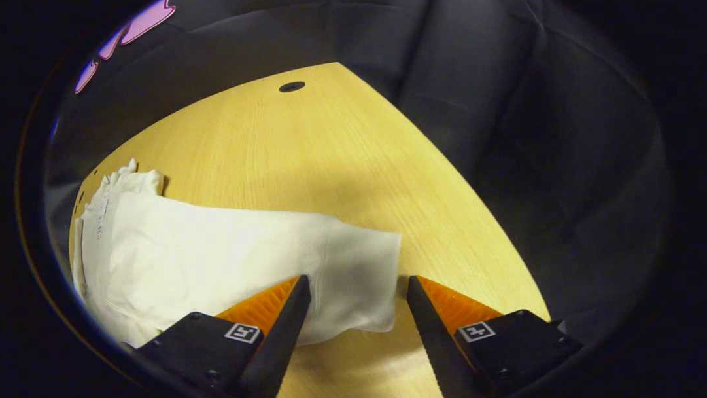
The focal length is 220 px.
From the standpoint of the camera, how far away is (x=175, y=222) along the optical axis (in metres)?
0.171

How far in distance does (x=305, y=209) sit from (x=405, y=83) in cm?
47.8

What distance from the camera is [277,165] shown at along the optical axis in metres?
0.217

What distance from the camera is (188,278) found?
126mm

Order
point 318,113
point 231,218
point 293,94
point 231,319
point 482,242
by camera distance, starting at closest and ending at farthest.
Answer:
point 231,319, point 482,242, point 231,218, point 318,113, point 293,94

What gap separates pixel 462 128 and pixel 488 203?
0.232 meters

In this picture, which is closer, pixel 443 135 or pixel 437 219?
pixel 437 219

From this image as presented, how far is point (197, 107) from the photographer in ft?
1.161

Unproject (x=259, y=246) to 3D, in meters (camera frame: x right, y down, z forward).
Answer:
(-0.074, 0.043, 0.151)

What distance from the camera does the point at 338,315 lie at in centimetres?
12.0

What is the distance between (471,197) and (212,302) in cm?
24.9

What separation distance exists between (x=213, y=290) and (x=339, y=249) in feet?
0.362

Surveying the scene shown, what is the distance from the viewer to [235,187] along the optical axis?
7.92 inches

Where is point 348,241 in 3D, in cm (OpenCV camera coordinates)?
(-0.4, 3.6, 15.5)

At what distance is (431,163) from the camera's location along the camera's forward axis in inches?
8.13

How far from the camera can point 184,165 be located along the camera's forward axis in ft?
0.759

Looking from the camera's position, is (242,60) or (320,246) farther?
(242,60)

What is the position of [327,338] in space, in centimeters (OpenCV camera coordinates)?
(-1.7, 10.5, 11.0)

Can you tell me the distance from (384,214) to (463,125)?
41.1cm

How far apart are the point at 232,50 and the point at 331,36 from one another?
250 mm

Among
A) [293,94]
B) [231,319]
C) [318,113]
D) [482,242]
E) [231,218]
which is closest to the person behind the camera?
[231,319]

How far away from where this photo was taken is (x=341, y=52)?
1.421ft

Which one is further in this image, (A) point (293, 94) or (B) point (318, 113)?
(A) point (293, 94)
